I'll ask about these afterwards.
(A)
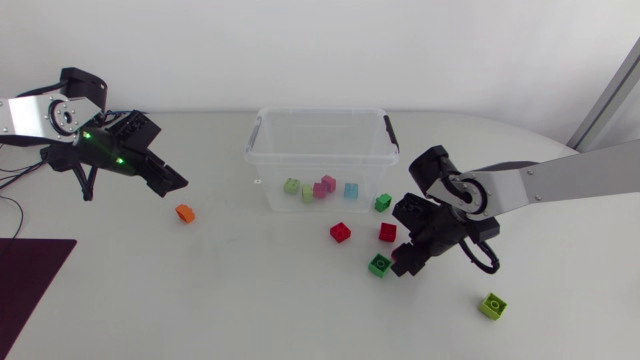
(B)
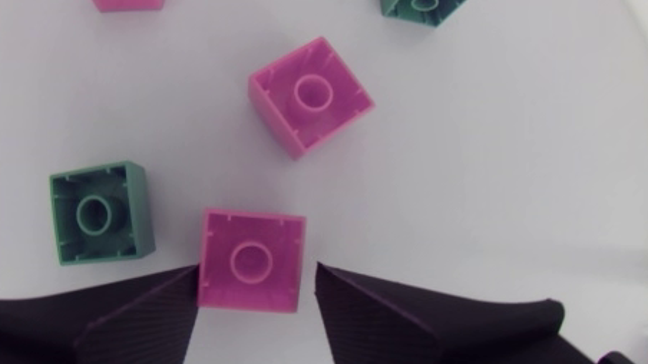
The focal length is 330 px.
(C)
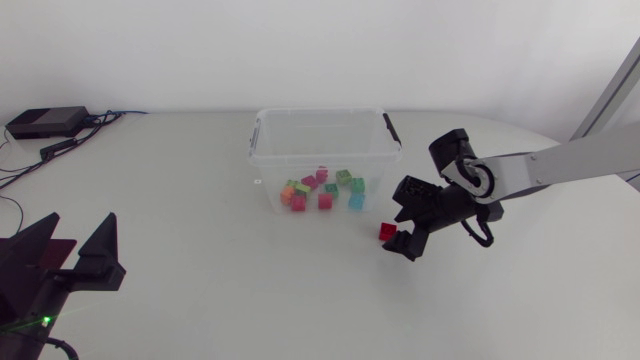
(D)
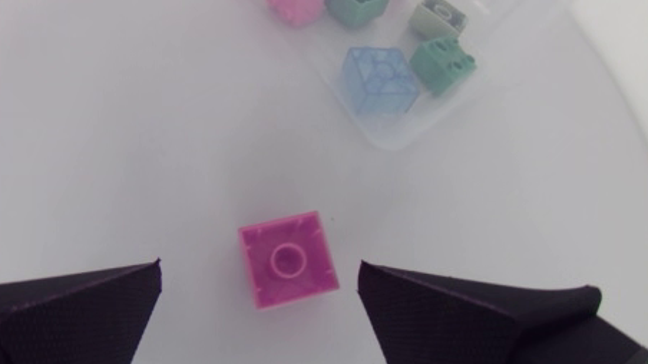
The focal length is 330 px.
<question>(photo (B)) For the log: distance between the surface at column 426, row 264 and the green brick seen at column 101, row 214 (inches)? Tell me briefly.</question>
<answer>Close to 5.1 in.</answer>
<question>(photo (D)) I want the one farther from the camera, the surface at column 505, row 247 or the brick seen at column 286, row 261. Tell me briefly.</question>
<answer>The surface at column 505, row 247 is further away.</answer>
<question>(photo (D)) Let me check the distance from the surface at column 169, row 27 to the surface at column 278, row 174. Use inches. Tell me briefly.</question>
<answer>That's roughly 4.6 in.</answer>
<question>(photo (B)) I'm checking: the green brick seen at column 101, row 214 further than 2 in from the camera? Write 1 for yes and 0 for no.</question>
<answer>1</answer>
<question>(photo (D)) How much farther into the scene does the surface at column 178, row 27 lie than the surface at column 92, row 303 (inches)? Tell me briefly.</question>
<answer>4.5 in, approximately.</answer>
